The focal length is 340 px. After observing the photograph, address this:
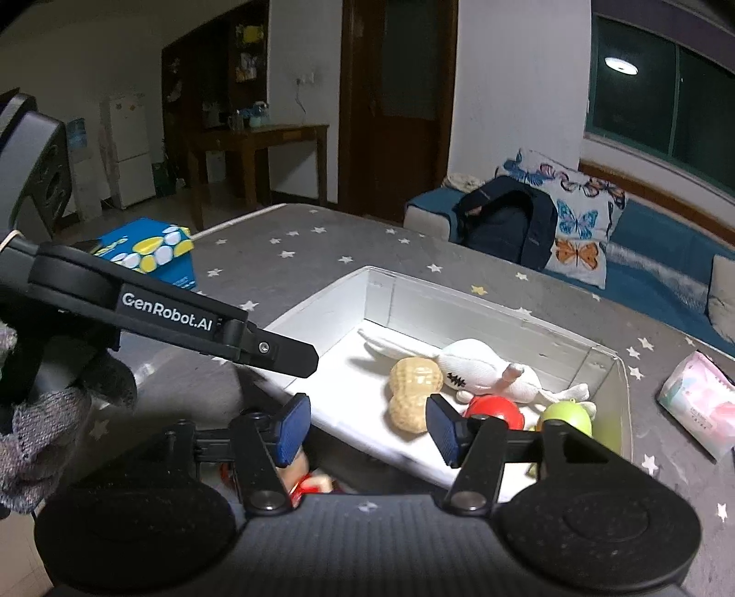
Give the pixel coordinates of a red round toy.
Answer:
[494,409]

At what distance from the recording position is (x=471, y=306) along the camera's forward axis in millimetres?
320

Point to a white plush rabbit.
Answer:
[483,368]

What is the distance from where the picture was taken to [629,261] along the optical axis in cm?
136.3

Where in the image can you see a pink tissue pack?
[698, 400]

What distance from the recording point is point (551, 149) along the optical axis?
1557 mm

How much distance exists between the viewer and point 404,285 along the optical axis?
34.9 centimetres

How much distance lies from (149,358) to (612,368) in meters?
0.48

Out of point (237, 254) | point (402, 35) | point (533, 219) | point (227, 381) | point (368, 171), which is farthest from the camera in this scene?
point (368, 171)

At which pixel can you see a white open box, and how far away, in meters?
(322, 317), 0.323 meters

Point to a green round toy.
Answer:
(568,413)

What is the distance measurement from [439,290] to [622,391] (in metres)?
0.20

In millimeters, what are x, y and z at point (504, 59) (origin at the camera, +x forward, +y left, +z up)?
(1413, -782, 1478)

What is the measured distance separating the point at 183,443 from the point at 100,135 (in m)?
4.69

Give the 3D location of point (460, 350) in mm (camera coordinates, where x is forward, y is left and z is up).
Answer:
(290, -81, -28)

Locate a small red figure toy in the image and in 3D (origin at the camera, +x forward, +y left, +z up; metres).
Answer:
(308,478), at (0.196, 0.037, -0.101)

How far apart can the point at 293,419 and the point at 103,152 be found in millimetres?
4705

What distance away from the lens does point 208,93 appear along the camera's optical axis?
2989 mm

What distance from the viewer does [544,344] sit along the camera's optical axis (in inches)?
11.51

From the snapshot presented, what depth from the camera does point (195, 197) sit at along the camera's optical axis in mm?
2431

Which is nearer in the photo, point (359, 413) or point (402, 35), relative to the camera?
point (359, 413)

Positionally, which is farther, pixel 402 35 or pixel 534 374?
pixel 402 35

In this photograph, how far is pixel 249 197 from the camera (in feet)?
6.56
